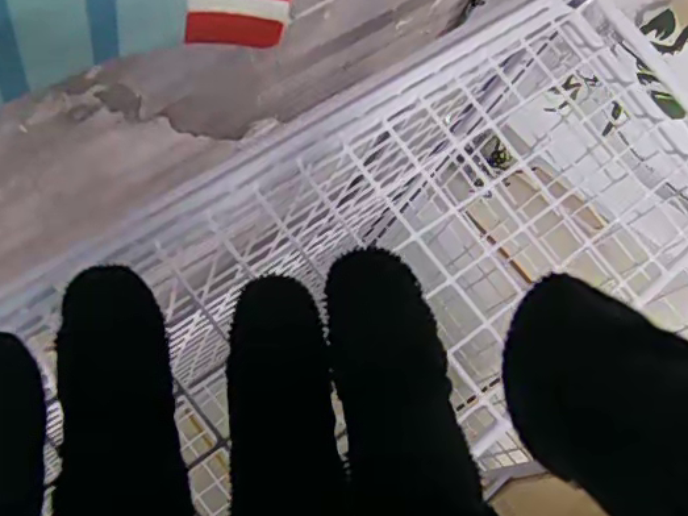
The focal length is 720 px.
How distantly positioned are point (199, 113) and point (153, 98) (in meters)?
0.02

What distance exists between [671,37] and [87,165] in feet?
1.89

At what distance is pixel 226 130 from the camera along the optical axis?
20.8 centimetres

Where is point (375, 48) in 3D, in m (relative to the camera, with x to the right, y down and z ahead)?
(0.010, -0.064, 0.231)

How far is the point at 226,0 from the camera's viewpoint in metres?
0.14

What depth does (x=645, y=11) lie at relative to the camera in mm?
512

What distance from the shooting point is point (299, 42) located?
0.19m

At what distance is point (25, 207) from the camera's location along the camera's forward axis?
0.553 feet

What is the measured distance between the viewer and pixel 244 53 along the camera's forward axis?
0.18 meters

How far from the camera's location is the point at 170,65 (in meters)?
0.16

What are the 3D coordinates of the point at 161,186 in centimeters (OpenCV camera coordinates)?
(-5.2, -2.0, 20.8)

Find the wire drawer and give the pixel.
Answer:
(443,206)

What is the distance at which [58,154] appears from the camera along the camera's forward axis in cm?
16.0
